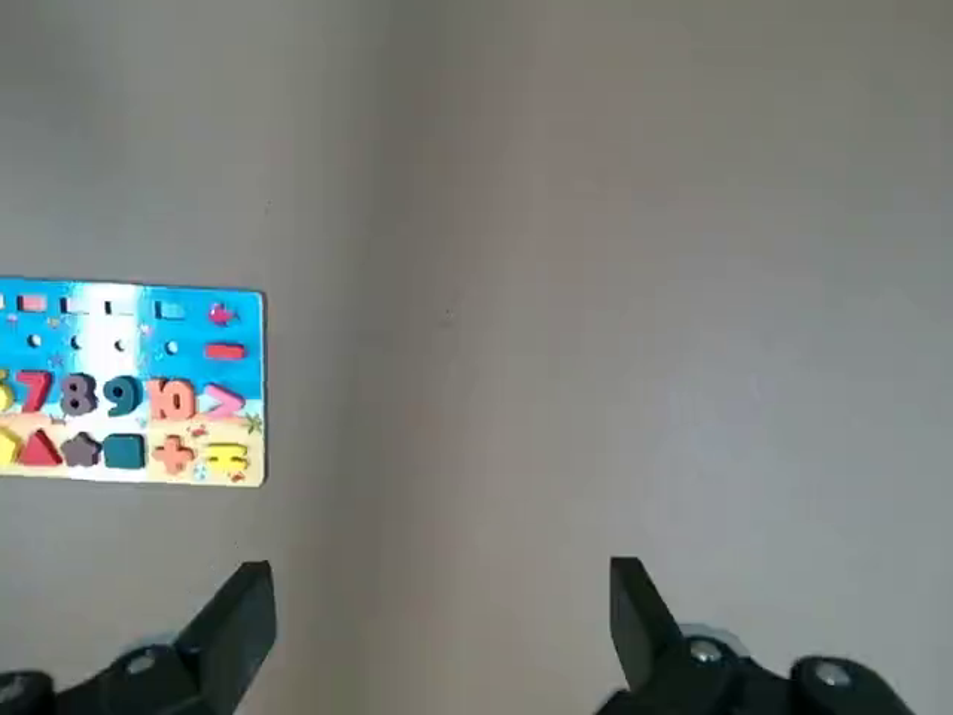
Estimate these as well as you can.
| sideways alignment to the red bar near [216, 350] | 22.5 cm left |
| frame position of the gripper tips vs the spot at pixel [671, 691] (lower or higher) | higher |
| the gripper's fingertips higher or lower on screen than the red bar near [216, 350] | lower |
